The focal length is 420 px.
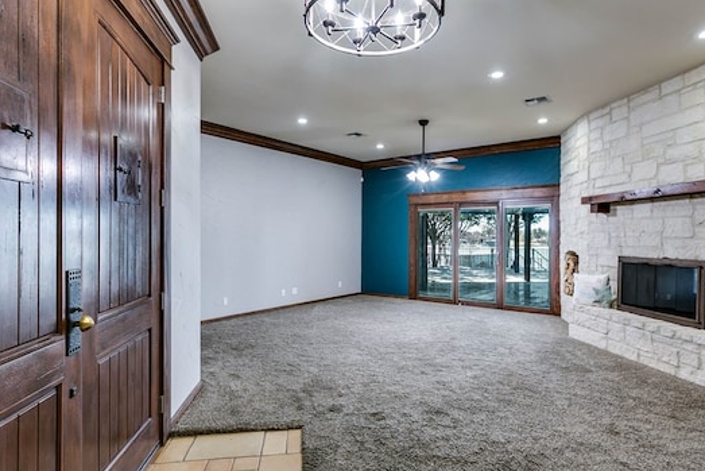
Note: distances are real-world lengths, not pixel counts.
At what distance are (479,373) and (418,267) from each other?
438cm

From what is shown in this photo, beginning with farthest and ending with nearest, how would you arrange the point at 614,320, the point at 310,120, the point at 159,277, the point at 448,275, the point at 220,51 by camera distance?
the point at 448,275
the point at 310,120
the point at 614,320
the point at 220,51
the point at 159,277

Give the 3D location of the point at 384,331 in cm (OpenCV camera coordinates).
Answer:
(43, 125, 543)

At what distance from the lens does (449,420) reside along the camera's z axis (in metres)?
2.80

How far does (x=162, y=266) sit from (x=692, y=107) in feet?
15.5

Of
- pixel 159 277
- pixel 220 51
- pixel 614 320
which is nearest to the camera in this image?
pixel 159 277

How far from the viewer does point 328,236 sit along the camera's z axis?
8014mm

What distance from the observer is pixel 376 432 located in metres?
2.64

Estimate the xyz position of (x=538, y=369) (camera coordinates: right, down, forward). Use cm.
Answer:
(174, 125, 386)

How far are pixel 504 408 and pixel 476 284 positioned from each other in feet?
15.4

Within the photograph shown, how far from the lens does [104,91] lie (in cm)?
186

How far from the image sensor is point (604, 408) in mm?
2981

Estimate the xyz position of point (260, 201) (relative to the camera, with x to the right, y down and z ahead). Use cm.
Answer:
(-145, -53, 670)

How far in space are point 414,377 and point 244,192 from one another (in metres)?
4.00

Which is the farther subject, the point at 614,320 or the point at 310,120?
the point at 310,120

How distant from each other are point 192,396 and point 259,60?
9.33 feet

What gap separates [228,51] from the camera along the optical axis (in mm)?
3617

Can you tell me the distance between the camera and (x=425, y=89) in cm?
446

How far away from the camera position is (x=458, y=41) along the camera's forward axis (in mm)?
3356

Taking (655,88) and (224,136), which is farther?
(224,136)

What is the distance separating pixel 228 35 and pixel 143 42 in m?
1.15

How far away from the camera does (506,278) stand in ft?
23.1

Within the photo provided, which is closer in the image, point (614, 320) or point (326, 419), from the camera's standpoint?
point (326, 419)
